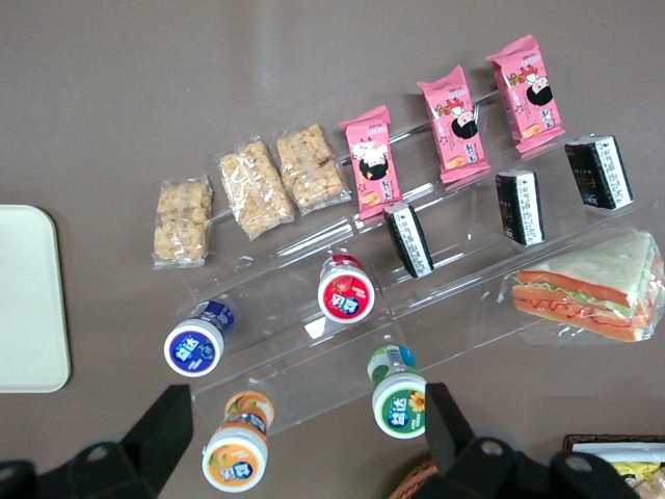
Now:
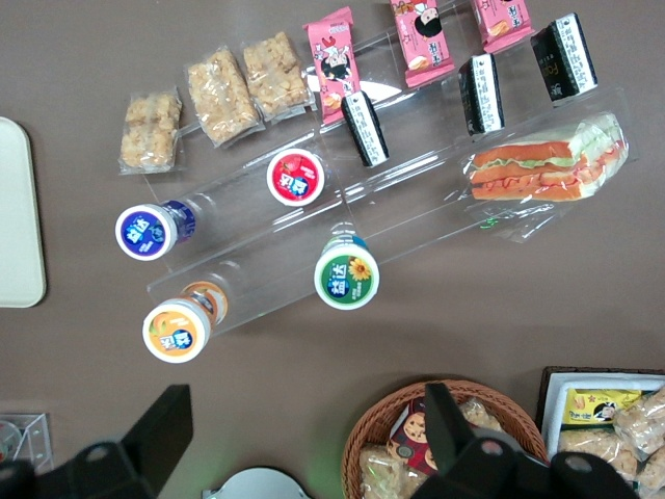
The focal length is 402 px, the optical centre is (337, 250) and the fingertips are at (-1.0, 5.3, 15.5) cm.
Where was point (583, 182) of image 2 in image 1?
[638, 327]
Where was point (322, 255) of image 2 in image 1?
[383, 387]
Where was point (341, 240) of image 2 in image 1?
[396, 367]
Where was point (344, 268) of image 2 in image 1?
[404, 401]
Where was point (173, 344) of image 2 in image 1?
[232, 475]
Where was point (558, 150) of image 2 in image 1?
[614, 296]
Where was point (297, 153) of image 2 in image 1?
[348, 274]
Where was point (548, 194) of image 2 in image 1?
[599, 329]
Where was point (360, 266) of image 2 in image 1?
[419, 399]
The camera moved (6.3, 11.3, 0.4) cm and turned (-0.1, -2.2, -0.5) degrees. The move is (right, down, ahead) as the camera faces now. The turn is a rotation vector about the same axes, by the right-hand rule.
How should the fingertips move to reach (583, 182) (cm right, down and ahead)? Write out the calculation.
Same point in image 1: (638, 327)
Lens distortion: small
With the camera's turn undone = (638, 327) rotated by (0.1, 2.2, 0.5) degrees = (662, 331)
Disparity in y = 331 - 182 = 149 px
Pixels from centre = 331 - 250 = 81 px
Depth = (focal length * move down - pixels from centre * move ahead) / disparity = (402 * 11.3 - 81 * 0.4) / 149 = (4542.6 - 32.4) / 149 = 4510.2 / 149 = 30.3 cm
Right of the camera: about 18.8 cm
Down from the camera: about -5.2 cm
From the fingertips = (right, down, depth) - fingertips = (18.8, -5.2, 30.3) - (-1.0, 5.3, 15.5) = (19.8, -10.5, 14.8) cm
Between the fingers? no
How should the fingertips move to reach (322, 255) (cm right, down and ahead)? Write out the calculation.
Same point in image 1: (383, 387)
Lens distortion: small
With the camera's turn undone = (383, 387) rotated by (0.1, 2.2, 0.5) degrees = (397, 387)
Disparity in y = 387 - 255 = 132 px
Pixels from centre = 387 - 250 = 137 px
Depth = (focal length * move down - pixels from centre * move ahead) / disparity = (402 * 11.3 - 137 * 0.4) / 132 = (4542.6 - 54.8) / 132 = 4487.8 / 132 = 34.0 cm
Right of the camera = (x - centre x) * depth / focal length = (322 - 337) * 34.0 / 402 = -1.3 cm
Down from the camera = (y - centre y) * depth / focal length = (255 - 250) * 34.0 / 402 = 0.4 cm
From the fingertips = (right, down, depth) - fingertips = (-1.3, 0.4, 34.0) - (-1.0, 5.3, 15.5) = (-0.3, -4.9, 18.5) cm
Between the fingers? no
